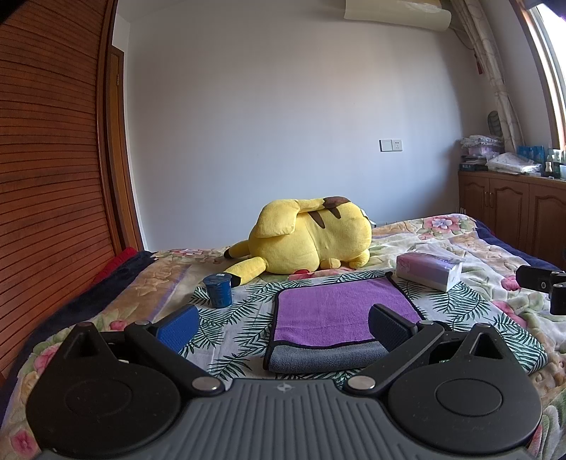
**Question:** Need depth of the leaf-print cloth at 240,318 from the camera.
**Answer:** around 538 mm

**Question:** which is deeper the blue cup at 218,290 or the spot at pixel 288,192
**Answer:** the spot at pixel 288,192

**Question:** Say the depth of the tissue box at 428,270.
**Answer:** around 552 mm

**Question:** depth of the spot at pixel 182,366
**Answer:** around 68 mm

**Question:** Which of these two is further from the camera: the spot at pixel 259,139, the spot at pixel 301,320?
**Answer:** the spot at pixel 259,139

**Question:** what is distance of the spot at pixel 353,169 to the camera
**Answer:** around 1728 mm

